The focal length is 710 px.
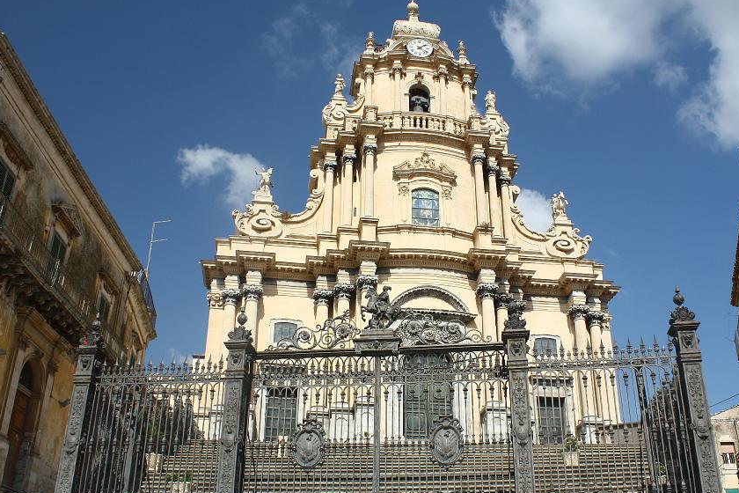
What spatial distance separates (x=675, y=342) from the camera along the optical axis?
9.81 meters

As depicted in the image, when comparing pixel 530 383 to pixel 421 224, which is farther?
pixel 421 224

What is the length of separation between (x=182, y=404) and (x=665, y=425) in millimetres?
6804

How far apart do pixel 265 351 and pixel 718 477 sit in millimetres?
6529

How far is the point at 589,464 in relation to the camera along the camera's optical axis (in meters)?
10.8

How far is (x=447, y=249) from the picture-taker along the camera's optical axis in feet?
80.7

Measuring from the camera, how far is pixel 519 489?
365 inches

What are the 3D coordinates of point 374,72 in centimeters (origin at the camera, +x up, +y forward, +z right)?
(743, 3060, 21)

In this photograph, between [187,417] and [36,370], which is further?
[36,370]

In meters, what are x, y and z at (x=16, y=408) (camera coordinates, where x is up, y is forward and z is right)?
(-4.52, 19.94, -9.84)

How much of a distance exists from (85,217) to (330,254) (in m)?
8.56

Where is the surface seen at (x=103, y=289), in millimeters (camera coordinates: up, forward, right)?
(-1567, 26268, -9761)

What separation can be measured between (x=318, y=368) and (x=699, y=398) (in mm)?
5297

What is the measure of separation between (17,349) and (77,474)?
1094 cm

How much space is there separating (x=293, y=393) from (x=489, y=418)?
7.04 meters

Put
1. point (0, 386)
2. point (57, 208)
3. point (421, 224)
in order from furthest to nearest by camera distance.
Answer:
point (421, 224) > point (57, 208) > point (0, 386)

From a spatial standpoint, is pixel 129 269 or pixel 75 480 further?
pixel 129 269

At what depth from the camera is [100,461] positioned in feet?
33.4

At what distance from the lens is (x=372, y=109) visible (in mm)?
28124

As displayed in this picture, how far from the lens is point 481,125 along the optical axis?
1122 inches

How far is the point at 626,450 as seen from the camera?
9665 millimetres

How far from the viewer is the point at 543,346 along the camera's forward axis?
24.6 m

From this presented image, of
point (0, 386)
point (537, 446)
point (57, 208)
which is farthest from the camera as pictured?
point (57, 208)
